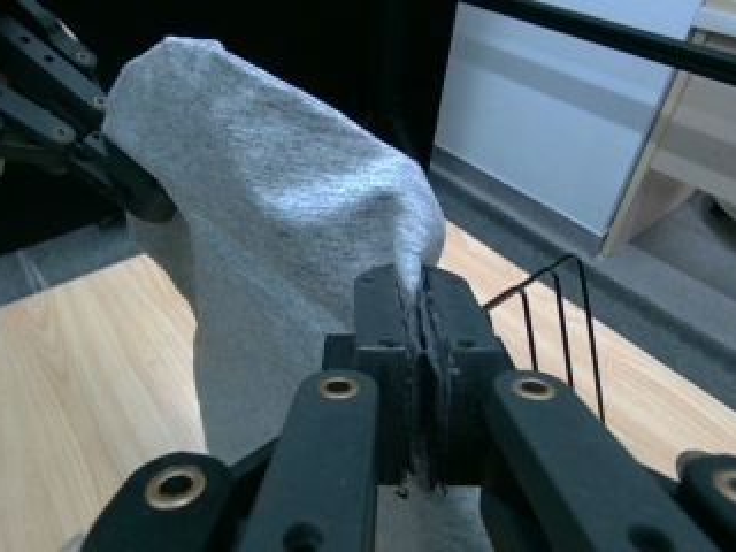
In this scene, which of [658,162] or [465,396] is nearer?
[465,396]

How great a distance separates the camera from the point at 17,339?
49.0 cm

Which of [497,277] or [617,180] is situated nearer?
[497,277]

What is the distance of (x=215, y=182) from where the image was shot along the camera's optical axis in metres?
0.139

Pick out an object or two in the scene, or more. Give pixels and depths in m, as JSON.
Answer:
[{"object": "grey cloth", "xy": [270, 217], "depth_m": 0.118}]

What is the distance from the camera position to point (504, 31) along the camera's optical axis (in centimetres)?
150.2

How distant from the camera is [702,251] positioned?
1.589m

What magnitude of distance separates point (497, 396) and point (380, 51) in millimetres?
1581

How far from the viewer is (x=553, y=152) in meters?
1.542

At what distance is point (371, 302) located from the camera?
0.294 feet

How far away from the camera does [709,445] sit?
0.430 m

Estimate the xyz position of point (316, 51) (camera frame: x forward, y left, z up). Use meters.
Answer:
(1.492, 0.155, 0.672)

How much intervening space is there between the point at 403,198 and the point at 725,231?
6.480 feet

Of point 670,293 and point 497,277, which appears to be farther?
point 670,293

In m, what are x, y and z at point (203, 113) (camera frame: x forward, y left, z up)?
(0.136, 0.045, 0.044)

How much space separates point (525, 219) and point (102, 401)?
1.505m

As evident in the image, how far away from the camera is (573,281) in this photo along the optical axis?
146.8cm

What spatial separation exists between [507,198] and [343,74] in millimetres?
691
